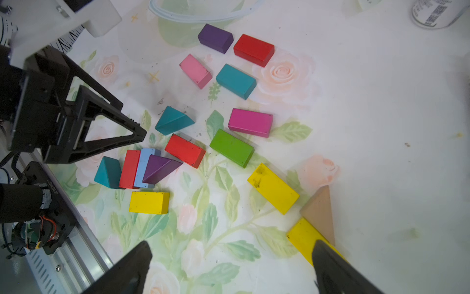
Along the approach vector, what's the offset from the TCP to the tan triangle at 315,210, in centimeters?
7

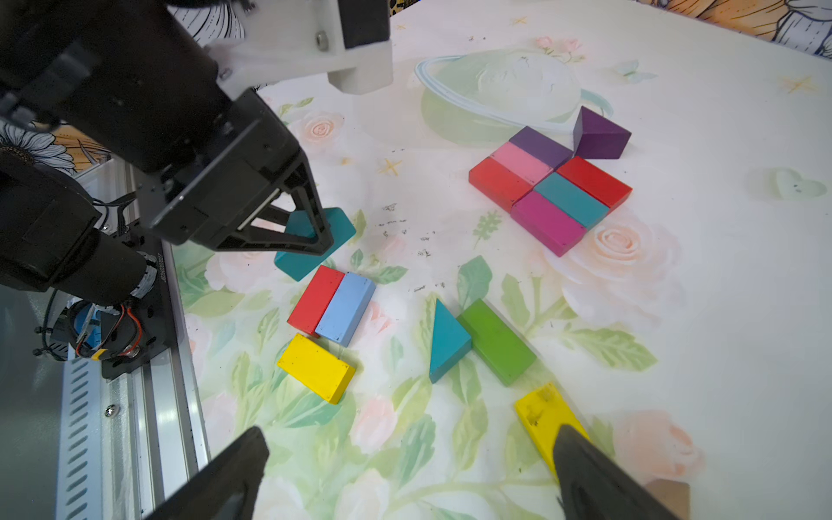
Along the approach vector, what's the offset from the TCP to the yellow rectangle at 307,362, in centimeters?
12

